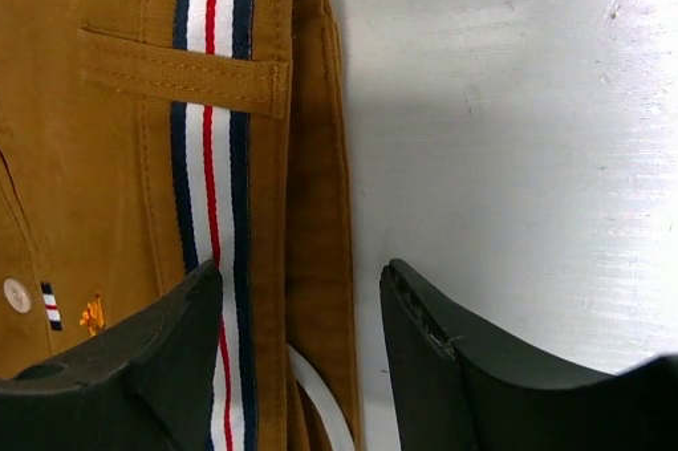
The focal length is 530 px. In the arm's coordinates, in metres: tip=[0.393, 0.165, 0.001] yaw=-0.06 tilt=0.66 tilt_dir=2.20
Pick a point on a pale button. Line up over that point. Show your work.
Pale button: pixel (15, 292)
Where the gripper would land: (291, 273)
Error right in the picture ~ -0.116 m
Error up in the picture ~ -0.032 m
Picture right, in the arm's axes = (cos(yaw), sin(yaw)) = (cos(-0.06), sin(-0.06)) = (0.998, -0.060)
Picture up, in the arm's axes = (-sin(yaw), cos(yaw)) = (0.060, 0.998)
Move = error right * picture right + error up * picture up = -0.116 * (0.998, -0.060) + (-0.032) * (0.060, 0.998) = (-0.118, -0.025) m
New position = tip + move = (0.393, 0.165) + (-0.118, -0.025) = (0.275, 0.140) m
Length of the move = sqrt((-0.118)**2 + (-0.025)**2) = 0.121 m
Lined up to begin with (within 0.02 m)? 0.121 >= 0.02, so no
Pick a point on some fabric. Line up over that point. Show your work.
Fabric: pixel (104, 121)
Where the gripper would land: (291, 273)
Error right in the picture ~ -0.046 m
Error up in the picture ~ 0.042 m
Picture right, in the arm's axes = (cos(yaw), sin(yaw)) = (cos(-0.06), sin(-0.06)) = (0.998, -0.060)
Picture up, in the arm's axes = (-sin(yaw), cos(yaw)) = (0.060, 0.998)
Move = error right * picture right + error up * picture up = -0.046 * (0.998, -0.060) + 0.042 * (0.060, 0.998) = (-0.043, 0.045) m
New position = tip + move = (0.393, 0.165) + (-0.043, 0.045) = (0.350, 0.210) m
Length of the move = sqrt((-0.043)**2 + 0.045**2) = 0.062 m
Lined up to begin with (within 0.02 m)? 0.062 >= 0.02, so no
